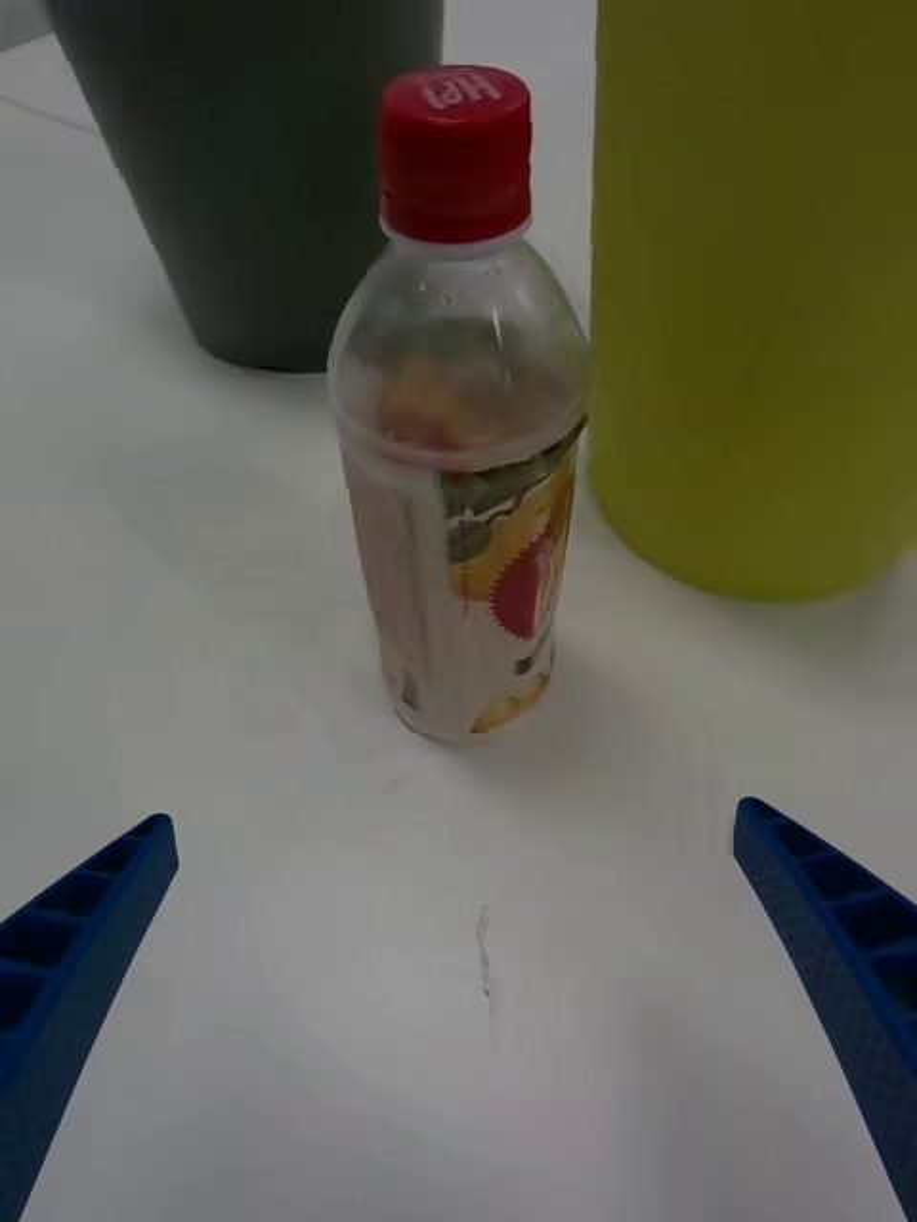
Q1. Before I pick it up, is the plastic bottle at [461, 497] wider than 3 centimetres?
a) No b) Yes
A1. b

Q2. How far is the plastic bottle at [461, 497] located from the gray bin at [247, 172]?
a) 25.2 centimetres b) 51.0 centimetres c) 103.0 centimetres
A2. a

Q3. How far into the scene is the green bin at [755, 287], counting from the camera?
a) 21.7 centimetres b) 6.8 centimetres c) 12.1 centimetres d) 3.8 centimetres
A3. a

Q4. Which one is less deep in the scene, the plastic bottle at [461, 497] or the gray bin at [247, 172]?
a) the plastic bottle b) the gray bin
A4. a

